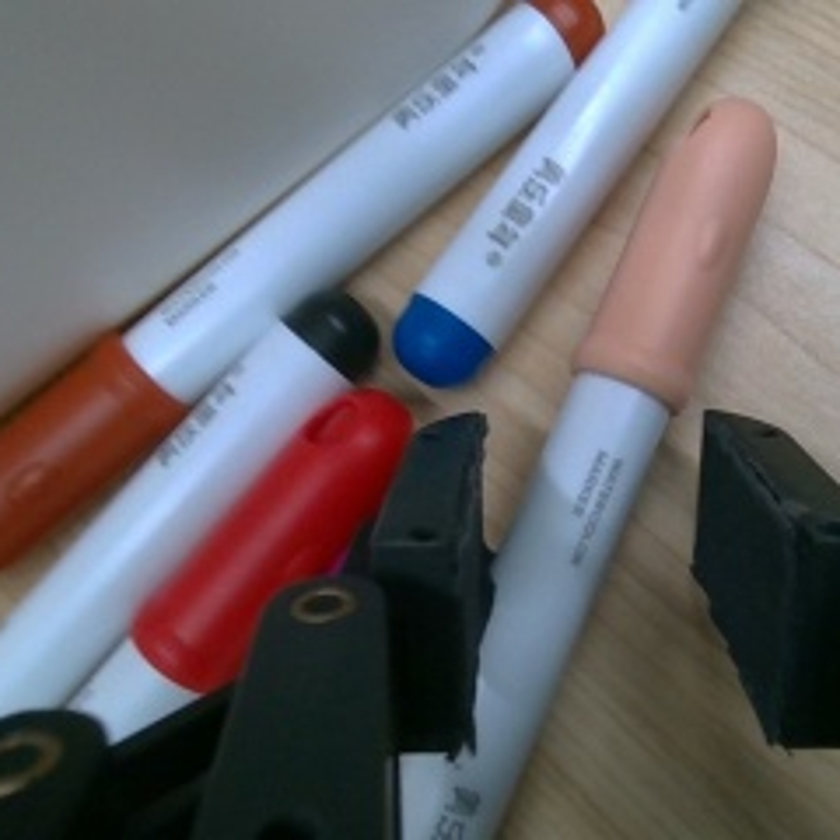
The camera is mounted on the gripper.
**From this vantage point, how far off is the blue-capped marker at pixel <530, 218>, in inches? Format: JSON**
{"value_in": 4.3}

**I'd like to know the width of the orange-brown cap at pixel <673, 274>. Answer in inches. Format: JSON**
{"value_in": 0.6}

